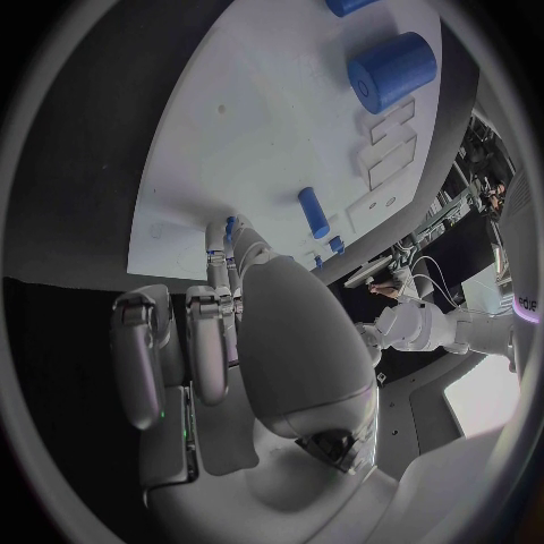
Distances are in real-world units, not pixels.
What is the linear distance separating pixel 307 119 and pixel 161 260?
0.615ft

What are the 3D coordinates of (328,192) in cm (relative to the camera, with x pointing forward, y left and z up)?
(16.0, -7.0, 7.4)

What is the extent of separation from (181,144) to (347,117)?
0.123 metres

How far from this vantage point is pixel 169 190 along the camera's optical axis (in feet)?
0.303

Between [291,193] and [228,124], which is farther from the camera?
[291,193]

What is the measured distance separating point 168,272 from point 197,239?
0.073 m

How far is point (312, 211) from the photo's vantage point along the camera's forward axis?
12.7 centimetres

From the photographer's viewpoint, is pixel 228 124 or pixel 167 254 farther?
pixel 167 254

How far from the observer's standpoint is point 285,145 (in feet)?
0.327

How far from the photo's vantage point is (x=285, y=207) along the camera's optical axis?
160 mm

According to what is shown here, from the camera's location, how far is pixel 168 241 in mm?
137

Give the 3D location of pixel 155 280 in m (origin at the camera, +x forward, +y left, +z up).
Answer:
(0.183, 0.160, -0.010)

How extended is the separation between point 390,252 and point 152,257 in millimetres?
1987

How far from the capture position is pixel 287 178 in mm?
127

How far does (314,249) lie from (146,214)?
26.7 cm

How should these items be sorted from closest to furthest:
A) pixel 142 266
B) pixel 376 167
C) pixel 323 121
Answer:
pixel 323 121, pixel 376 167, pixel 142 266

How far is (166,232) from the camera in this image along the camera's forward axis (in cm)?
12.6

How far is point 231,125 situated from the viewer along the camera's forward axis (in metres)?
0.074

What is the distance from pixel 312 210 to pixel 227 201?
0.245 feet

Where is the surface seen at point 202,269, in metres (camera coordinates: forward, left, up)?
(0.207, 0.094, 0.003)

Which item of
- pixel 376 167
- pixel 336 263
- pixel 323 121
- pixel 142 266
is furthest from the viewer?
pixel 336 263

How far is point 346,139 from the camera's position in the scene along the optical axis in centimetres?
10.7
